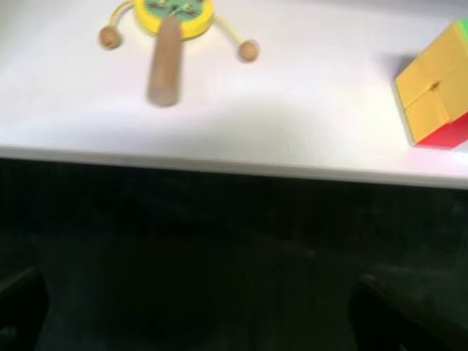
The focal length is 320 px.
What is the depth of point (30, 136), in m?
0.161
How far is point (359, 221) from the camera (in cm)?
26.6
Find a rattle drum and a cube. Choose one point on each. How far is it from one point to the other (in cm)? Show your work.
Rattle drum: pixel (166, 39), depth ≈ 18.7 cm
Cube: pixel (458, 83), depth ≈ 15.6 cm
Offset across the image ≈ 15.1 cm
Depth offset = 18.7 - 15.6 = 3.1 cm
Straight-line distance = √(offset across the image² + depth offset²) = √(15.1² + 3.1²) = 15.4 cm
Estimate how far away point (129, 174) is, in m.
0.258
